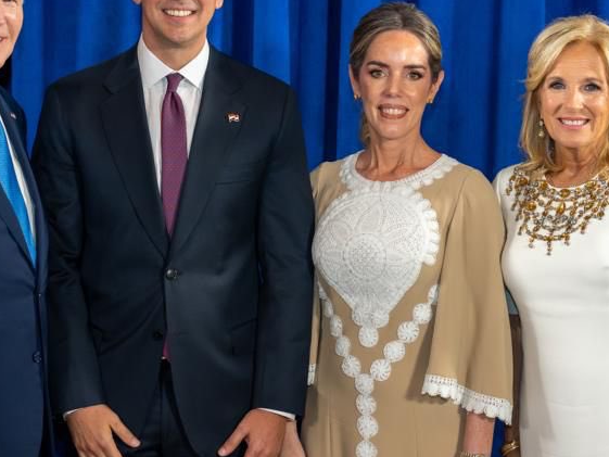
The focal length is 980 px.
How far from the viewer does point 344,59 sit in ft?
8.90

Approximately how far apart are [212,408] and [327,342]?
1.01 feet

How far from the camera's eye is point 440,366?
2009 mm

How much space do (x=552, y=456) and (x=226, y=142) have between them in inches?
37.3

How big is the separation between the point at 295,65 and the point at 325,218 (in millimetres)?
718

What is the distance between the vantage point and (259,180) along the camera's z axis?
6.80 ft

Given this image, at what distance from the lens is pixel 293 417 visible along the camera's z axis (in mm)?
2089

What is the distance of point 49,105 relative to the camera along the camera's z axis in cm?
206

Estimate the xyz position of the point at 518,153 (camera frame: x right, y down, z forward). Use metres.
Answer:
(0.58, -0.20, 2.66)

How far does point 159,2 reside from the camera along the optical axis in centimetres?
204

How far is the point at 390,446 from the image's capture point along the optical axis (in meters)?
2.08

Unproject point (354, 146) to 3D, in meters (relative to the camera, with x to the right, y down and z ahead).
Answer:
(0.14, -0.23, 2.67)

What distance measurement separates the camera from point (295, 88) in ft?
9.00

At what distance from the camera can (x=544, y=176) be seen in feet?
7.15

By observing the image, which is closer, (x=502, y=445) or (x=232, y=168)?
(x=232, y=168)

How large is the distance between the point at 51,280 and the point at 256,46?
0.92 m

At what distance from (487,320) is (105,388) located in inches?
31.8

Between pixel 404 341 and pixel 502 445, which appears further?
pixel 502 445

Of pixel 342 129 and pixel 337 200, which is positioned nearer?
pixel 337 200

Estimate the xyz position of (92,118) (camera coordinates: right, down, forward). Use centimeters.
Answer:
(-45, -23, 204)

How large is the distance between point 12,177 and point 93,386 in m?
0.46
